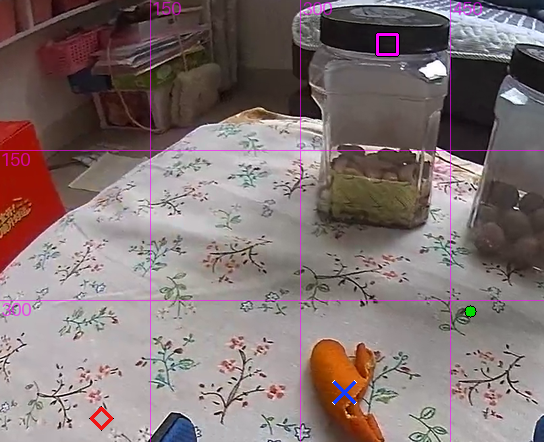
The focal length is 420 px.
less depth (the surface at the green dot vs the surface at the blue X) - the surface at the blue X
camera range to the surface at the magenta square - 239 millimeters
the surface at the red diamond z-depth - 219 millimeters
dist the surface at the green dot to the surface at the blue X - 112 millimeters
